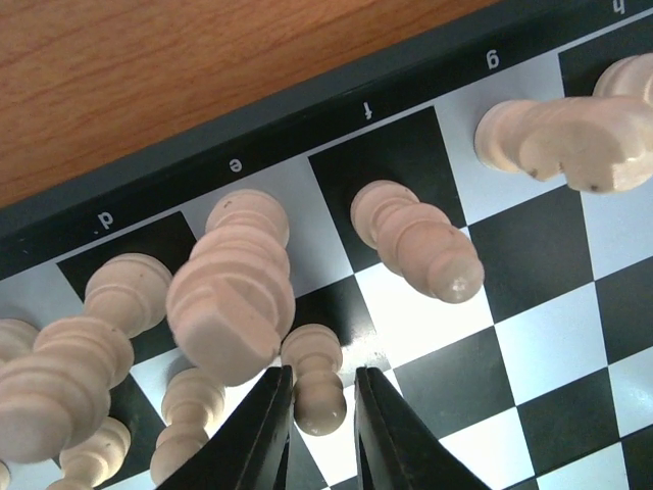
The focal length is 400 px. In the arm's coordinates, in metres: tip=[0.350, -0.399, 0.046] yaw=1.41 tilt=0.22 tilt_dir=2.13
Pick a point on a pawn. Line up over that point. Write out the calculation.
Pawn: at (311, 351)
Where the gripper would land: (325, 390)
Offset right in the picture: about -0.002 m
Offset up in the picture: about 0.008 m
Picture right, in the arm's axes = (cos(yaw), sin(yaw)) = (cos(1.41), sin(1.41)) = (0.160, 0.987)
Picture up, in the arm's axes = (-sin(yaw), cos(yaw)) = (-0.987, 0.160)
Move = offset right * picture right + offset up * picture up = -0.002 * (0.160, 0.987) + 0.008 * (-0.987, 0.160) = (-0.008, -0.001) m
New position = tip + move = (0.350, -0.399) + (-0.008, -0.001) = (0.342, -0.400) m
Distance to move = sqrt((-0.008)^2 + (-0.001)^2) = 0.008 m
Lined up before the move (within 0.02 m)? 0.008 < 0.02, so yes
